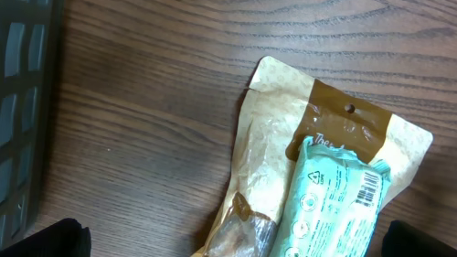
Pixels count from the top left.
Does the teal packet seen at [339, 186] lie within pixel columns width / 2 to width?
Yes.

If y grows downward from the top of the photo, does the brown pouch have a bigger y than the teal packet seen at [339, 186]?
No.

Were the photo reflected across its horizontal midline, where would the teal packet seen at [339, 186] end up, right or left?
Right.

